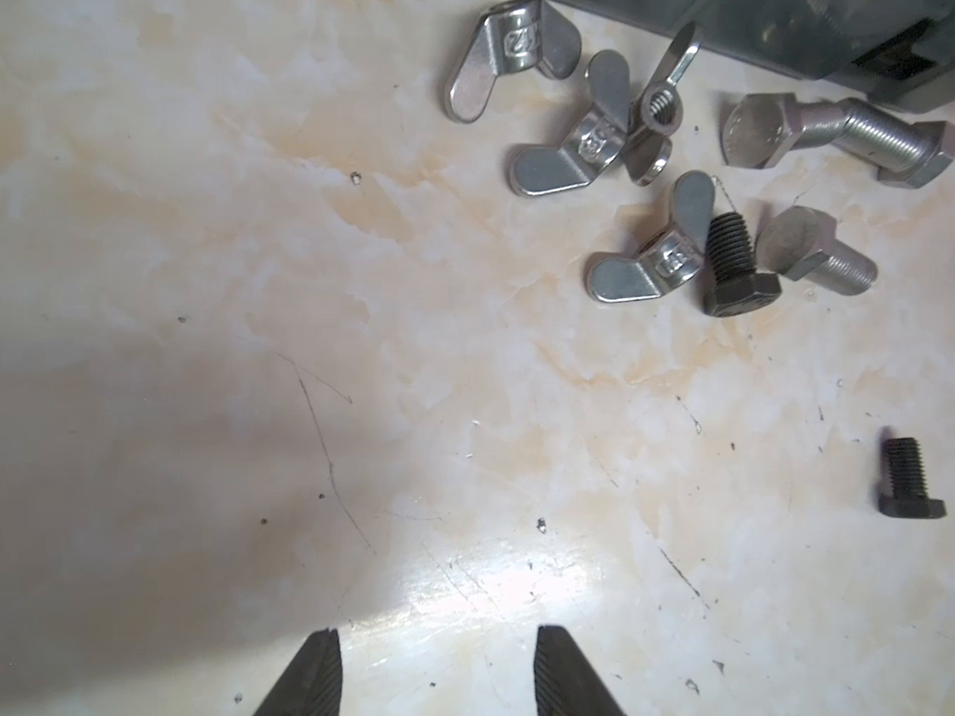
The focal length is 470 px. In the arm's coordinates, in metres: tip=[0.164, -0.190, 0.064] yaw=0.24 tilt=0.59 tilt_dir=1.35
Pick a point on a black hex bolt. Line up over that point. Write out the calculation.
Black hex bolt: at (909, 503)
Spot straight below the gripper: (379, 579)
Offset right in the image ≈ 0.230 m
Offset up in the image ≈ 0.014 m
Image right, in the arm's axes = (cos(yaw), sin(yaw)) = (cos(0.24), sin(0.24)) = (0.971, 0.238)
Image up, in the arm's axes = (-sin(yaw), cos(yaw)) = (-0.238, 0.971)
Move = offset right × image right + offset up × image up = 0.230 × (0.971, 0.238) + 0.014 × (-0.238, 0.971) = (0.220, 0.068) m
Target = tip + move = (0.164, -0.190) + (0.220, 0.068) = (0.384, -0.122) m
Distance to move = √(0.220² + 0.068²) = 0.230 m
Lined up before the move (within 0.02 m)? 0.230 ≥ 0.02, so no
